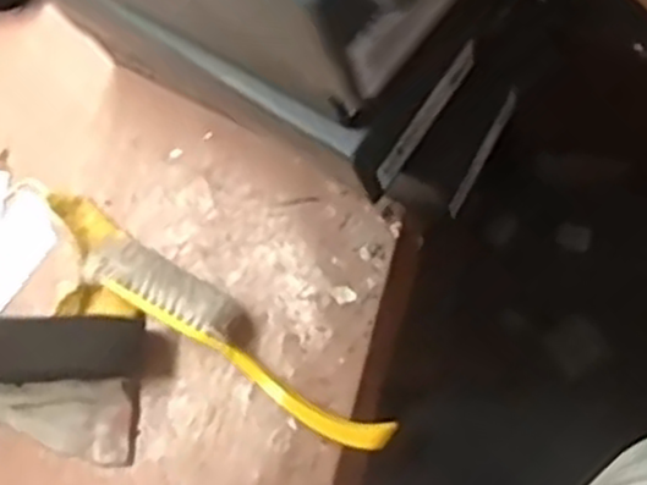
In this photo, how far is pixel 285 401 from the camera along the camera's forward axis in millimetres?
610

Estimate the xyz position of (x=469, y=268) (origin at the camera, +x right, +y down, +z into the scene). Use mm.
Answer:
(203, 36, 1258)

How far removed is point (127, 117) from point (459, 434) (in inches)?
15.38

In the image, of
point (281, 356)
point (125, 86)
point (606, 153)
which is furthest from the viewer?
point (606, 153)

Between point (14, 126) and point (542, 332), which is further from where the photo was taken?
point (542, 332)

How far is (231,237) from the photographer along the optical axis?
671 millimetres

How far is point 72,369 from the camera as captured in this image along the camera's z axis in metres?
0.649

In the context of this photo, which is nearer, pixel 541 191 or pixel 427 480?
pixel 427 480

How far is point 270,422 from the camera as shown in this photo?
2.056ft

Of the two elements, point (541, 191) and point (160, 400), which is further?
point (541, 191)

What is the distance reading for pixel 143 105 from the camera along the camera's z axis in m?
0.705

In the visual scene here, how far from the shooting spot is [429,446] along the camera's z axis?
0.767m

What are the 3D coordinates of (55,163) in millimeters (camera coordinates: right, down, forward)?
(-197, -59, 710)

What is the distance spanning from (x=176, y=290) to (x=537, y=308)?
774mm

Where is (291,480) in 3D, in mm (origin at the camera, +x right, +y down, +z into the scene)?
(-20, 160, 621)

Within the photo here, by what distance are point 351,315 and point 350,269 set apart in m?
0.034

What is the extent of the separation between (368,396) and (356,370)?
21 millimetres

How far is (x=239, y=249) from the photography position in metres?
0.668

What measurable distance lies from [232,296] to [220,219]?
0.058 metres

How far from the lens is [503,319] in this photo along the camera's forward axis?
1.245 m

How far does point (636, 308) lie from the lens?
4.204 feet

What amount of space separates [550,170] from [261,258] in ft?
2.401

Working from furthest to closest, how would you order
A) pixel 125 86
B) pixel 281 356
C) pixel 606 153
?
pixel 606 153 → pixel 125 86 → pixel 281 356
